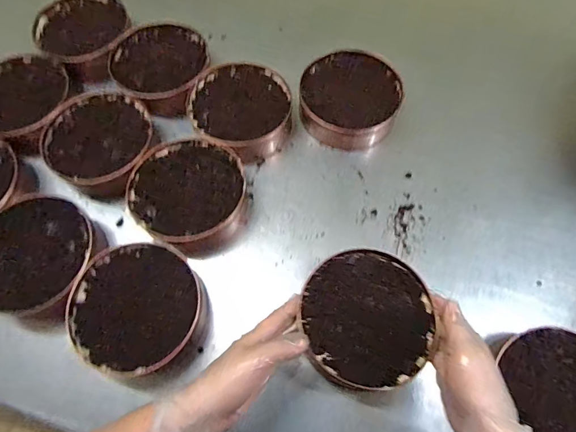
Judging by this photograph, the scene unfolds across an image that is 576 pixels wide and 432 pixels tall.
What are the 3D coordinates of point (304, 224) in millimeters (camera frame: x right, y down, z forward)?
(23, 12, 548)

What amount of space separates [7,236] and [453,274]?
1.876 ft

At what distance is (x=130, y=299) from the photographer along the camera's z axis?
1.568ft

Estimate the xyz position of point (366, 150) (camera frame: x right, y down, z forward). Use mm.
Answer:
(118, -98, 595)

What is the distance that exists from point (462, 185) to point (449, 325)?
0.894 ft

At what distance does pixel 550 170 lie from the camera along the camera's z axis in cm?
60.7

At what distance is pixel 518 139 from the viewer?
632 mm

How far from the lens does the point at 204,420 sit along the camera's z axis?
13.01 inches

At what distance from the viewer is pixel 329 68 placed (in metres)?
0.614

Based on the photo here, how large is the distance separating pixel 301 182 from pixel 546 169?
37.8cm

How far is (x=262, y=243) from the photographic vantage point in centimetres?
53.5

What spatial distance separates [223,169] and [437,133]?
342mm

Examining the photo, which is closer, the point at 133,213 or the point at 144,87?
the point at 133,213

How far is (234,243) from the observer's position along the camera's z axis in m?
0.531

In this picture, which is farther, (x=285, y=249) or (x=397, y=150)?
(x=397, y=150)

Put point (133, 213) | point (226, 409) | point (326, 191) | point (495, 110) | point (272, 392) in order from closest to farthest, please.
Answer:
point (226, 409), point (272, 392), point (133, 213), point (326, 191), point (495, 110)

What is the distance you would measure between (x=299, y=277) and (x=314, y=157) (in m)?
0.188

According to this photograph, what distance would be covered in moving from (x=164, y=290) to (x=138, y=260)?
51 mm

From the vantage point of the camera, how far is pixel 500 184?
578mm

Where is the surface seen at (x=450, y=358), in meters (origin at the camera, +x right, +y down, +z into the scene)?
(0.142, 0.124, 0.344)

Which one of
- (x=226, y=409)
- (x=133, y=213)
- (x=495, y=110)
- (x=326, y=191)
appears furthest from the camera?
(x=495, y=110)

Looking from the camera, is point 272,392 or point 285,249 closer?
point 272,392

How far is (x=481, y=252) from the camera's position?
0.531m
